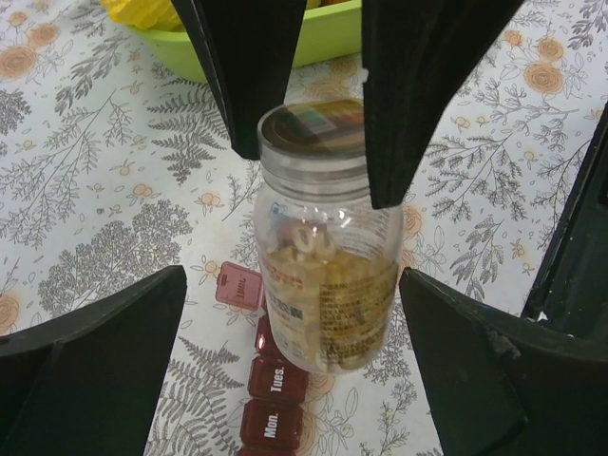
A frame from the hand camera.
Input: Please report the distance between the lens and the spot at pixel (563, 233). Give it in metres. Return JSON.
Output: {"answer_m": 0.32}
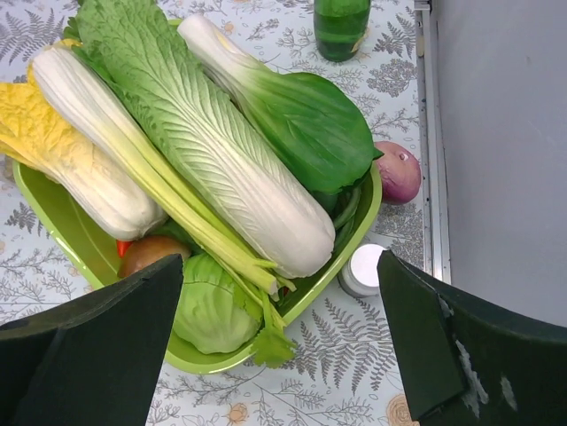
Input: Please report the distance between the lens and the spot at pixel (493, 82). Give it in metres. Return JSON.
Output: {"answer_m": 0.33}
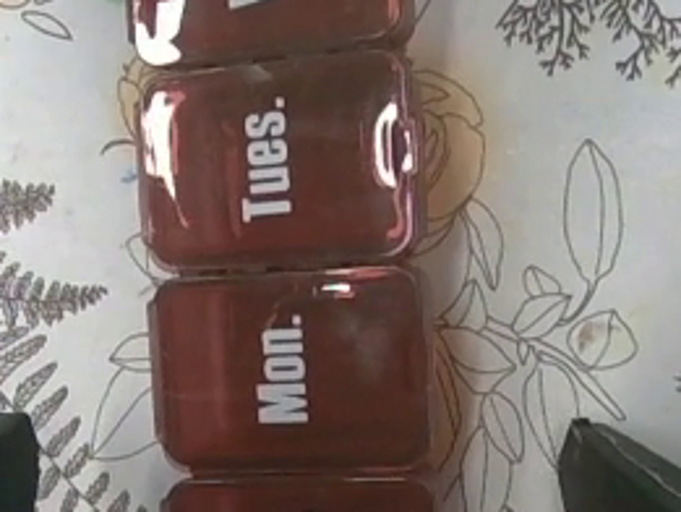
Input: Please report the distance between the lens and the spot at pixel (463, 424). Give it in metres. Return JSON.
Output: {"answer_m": 0.16}
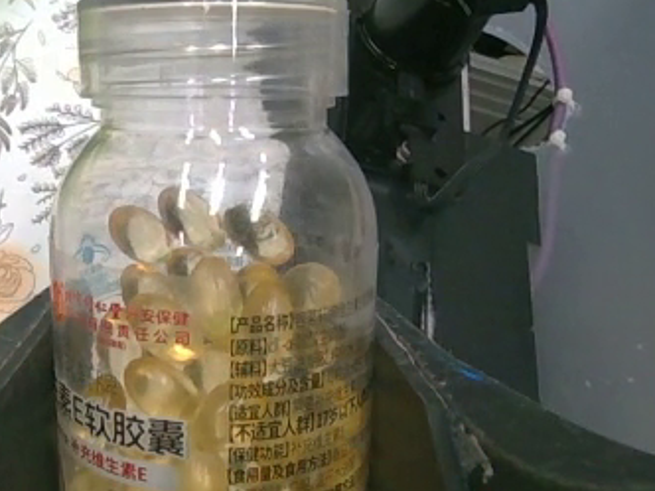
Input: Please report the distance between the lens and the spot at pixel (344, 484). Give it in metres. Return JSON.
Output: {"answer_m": 0.11}
